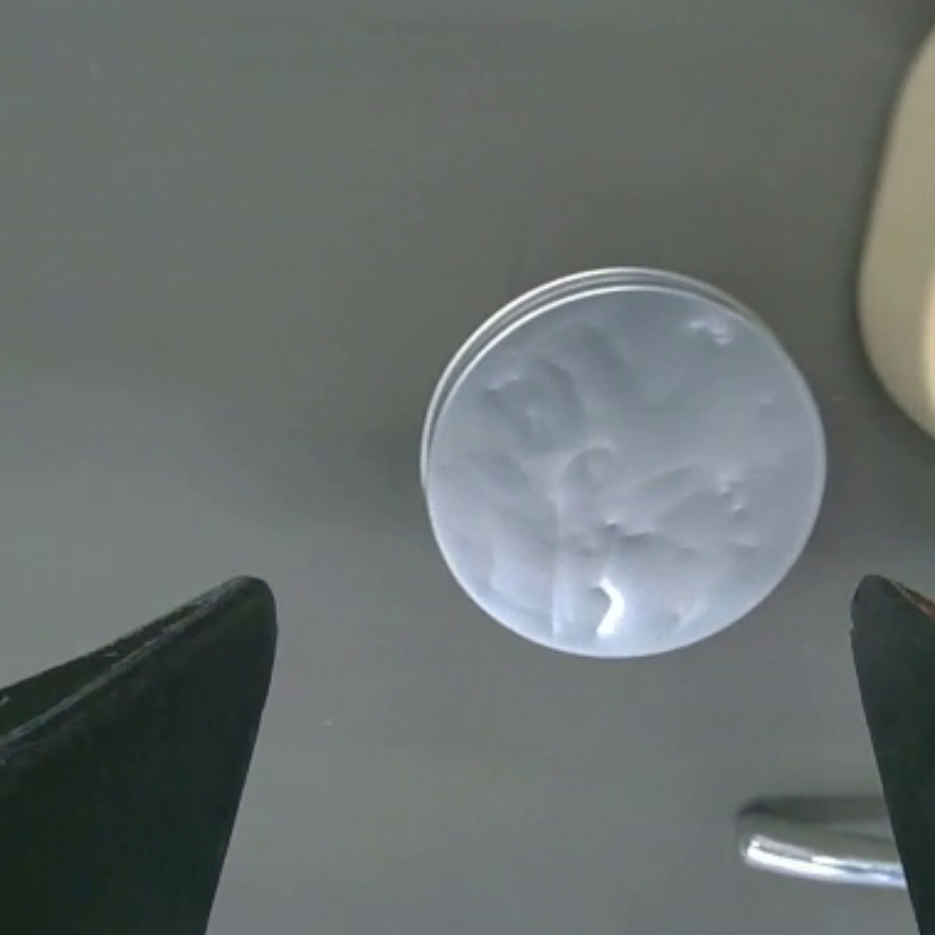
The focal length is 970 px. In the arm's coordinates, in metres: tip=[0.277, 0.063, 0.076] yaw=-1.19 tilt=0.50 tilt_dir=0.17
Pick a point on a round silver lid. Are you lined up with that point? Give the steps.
Round silver lid: at (625, 442)
Where the gripper would land: (532, 473)
Offset right in the image ≈ 0.019 m
Offset up in the image ≈ 0.005 m
Image right, in the arm's axes = (cos(yaw), sin(yaw)) = (cos(-1.19), sin(-1.19)) = (0.372, -0.928)
Image up, in the arm's axes = (-sin(yaw), cos(yaw)) = (0.928, 0.372)
Move = offset right * image right + offset up * image up = 0.019 * (0.372, -0.928) + 0.005 * (0.928, 0.372) = (0.012, -0.016) m
Target = tip + move = (0.277, 0.063) + (0.012, -0.016) = (0.289, 0.047) m
Length of the move = sqrt(0.012^2 + (-0.016)^2) = 0.02000 m
Lined up (within 0.02 m)? 0.02000 >= 0.02, so no
